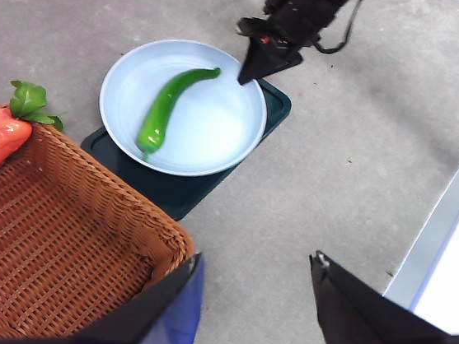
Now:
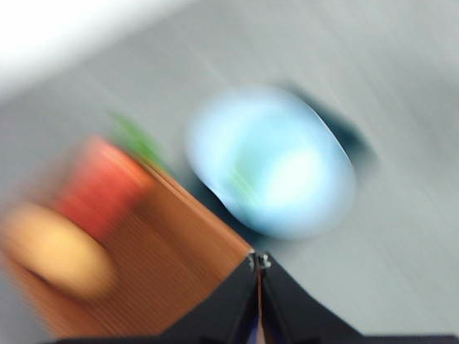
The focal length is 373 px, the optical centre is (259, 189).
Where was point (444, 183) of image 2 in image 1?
[363, 143]
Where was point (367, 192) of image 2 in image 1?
[290, 153]
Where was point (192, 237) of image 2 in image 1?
[102, 207]
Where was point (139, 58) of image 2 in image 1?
[33, 4]
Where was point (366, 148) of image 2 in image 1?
[289, 108]
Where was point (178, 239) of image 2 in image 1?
[87, 209]
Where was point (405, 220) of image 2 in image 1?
[326, 180]
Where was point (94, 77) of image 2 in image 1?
out of view
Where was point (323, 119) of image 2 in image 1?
hidden
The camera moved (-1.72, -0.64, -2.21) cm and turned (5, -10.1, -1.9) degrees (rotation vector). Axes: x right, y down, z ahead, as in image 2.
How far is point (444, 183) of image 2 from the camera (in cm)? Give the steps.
Match in image 1: (363, 143)
Lens distortion: small
Corrected for the turn = (363, 143) rotated by (-5, 10.1, 1.9) degrees = (438, 179)
Shift in x = 438 - 444 = -6 px, too small to triangulate
Depth by eye: about 53.9 cm
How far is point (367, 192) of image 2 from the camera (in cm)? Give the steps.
Match in image 1: (290, 153)
Lens distortion: small
Corrected for the turn = (290, 153) rotated by (-5, 10.1, 1.9) degrees = (358, 187)
Shift in x = 358 - 367 = -9 px, too small to triangulate
Depth by eye: about 52.7 cm
